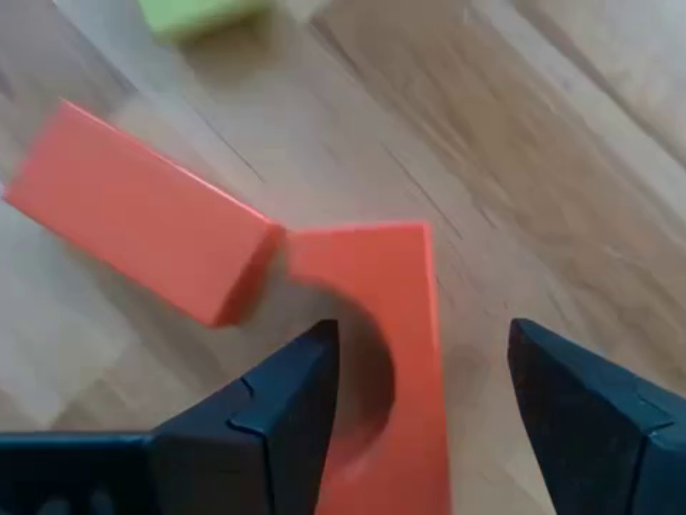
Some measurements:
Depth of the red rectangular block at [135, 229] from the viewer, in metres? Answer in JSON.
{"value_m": 0.113}

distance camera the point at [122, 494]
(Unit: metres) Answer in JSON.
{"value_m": 0.038}

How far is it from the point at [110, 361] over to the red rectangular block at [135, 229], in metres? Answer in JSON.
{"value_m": 0.036}

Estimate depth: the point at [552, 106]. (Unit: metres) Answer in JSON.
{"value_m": 0.117}

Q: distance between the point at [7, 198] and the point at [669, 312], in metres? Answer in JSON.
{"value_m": 0.164}

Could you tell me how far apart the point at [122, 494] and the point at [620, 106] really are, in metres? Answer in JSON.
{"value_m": 0.132}

